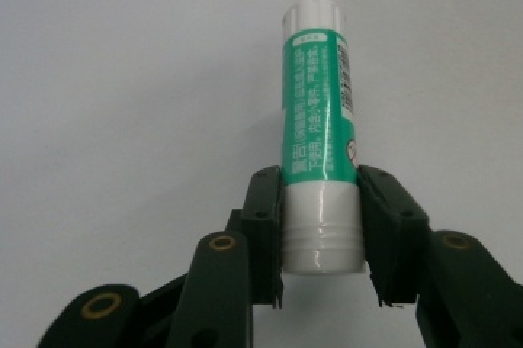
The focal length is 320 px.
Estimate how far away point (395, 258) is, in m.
0.07
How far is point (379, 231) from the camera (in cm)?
7.5
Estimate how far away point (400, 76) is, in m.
0.18
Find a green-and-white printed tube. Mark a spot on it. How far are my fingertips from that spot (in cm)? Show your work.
Where the fingertips would meet: at (313, 195), depth ≈ 11.4 cm
Green-and-white printed tube: at (323, 231), depth ≈ 7.7 cm
Ahead = object depth - fingertip depth = 7.7 - 11.4 = -3.7 cm
Right of the fingertips ≈ -0.1 cm
Down from the fingertips ≈ 0.7 cm
Straight-line distance = √(ahead² + right² + down²) = √((-3.7)² + (-0.1)² + 0.7²) = 3.8 cm
